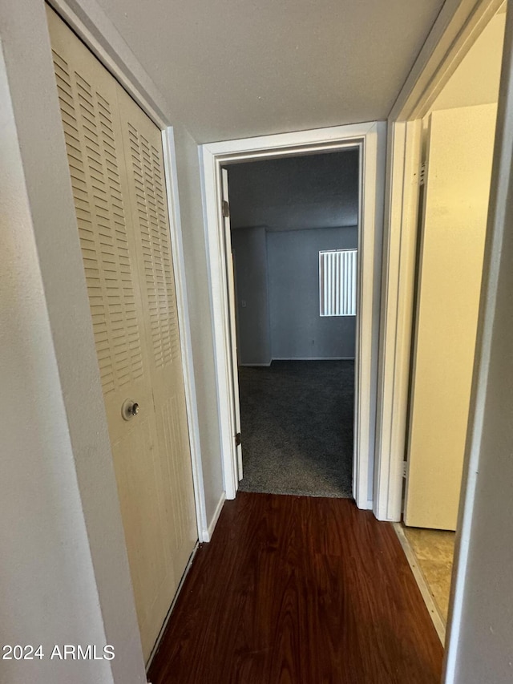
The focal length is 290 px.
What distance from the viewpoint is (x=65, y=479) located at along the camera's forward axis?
0.63 metres

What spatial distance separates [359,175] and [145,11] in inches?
42.6

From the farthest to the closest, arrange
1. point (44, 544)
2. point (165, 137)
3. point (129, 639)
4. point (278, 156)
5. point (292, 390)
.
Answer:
point (292, 390) > point (278, 156) > point (165, 137) > point (129, 639) > point (44, 544)

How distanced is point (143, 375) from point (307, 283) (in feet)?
14.9

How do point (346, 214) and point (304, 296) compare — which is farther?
point (304, 296)

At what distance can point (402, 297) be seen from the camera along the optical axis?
1399mm

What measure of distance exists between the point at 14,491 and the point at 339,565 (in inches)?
55.9

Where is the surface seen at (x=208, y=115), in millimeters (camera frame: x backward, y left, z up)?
(-1278, 215, 1004)

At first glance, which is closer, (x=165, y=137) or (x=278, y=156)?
(x=165, y=137)

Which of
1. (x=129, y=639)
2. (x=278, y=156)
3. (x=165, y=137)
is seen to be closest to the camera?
(x=129, y=639)

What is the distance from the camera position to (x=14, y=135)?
52 cm

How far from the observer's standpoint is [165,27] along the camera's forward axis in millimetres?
834

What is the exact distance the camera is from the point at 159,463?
1.15 meters

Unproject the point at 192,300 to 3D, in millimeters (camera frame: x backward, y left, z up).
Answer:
(-1445, 320, 209)

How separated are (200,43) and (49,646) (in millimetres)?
1712

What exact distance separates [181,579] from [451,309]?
1.77m

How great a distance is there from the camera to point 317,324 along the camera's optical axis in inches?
210

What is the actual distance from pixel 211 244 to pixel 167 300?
0.56 metres

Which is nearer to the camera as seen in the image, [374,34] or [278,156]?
[374,34]

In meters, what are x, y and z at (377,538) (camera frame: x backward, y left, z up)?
(-1.53, -0.64, -1.04)

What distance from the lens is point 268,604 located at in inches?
48.3

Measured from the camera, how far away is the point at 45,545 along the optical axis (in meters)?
0.66

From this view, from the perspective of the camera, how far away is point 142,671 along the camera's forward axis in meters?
0.85
